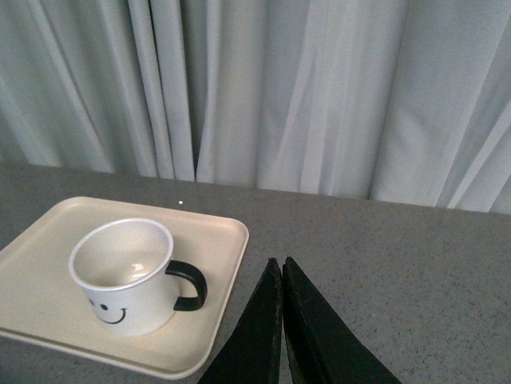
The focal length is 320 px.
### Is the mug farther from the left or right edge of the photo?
Right.

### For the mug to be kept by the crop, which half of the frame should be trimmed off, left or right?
Right.

